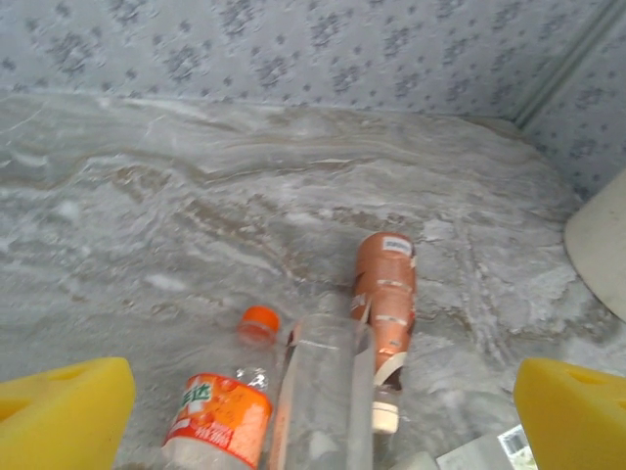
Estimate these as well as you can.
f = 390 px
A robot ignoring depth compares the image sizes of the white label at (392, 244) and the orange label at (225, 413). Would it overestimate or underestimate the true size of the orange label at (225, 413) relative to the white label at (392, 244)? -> overestimate
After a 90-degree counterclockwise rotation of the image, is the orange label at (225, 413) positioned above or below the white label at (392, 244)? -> below
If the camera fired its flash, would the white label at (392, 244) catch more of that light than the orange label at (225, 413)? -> no
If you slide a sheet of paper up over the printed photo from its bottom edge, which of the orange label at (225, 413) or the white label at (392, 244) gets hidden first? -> the orange label
